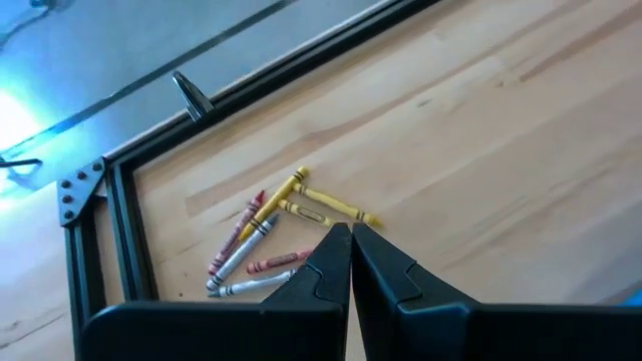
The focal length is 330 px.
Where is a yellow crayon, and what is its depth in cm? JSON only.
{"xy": [302, 173], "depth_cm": 31.8}
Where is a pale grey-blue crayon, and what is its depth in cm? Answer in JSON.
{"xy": [215, 281], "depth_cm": 29.5}
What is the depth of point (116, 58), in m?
1.88
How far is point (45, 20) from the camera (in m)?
2.22
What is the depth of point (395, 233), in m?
0.28
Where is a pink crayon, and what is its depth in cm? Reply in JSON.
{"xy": [224, 254], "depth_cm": 30.3}
